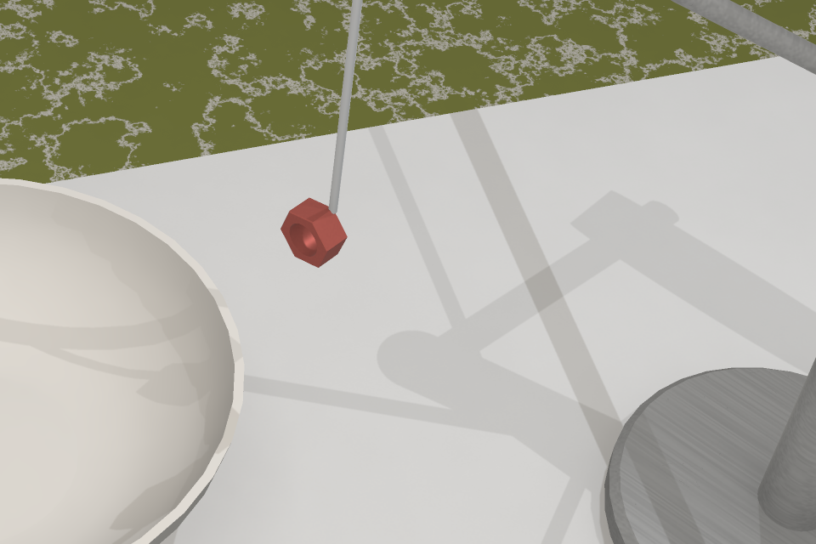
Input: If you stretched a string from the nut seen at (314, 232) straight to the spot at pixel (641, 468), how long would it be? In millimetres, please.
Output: ~154 millimeters
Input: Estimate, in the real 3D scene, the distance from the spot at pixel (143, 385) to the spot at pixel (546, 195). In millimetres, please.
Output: ~192 millimeters
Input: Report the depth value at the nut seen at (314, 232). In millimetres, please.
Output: ~464 millimeters
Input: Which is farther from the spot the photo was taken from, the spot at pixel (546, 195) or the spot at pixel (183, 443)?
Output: the spot at pixel (546, 195)
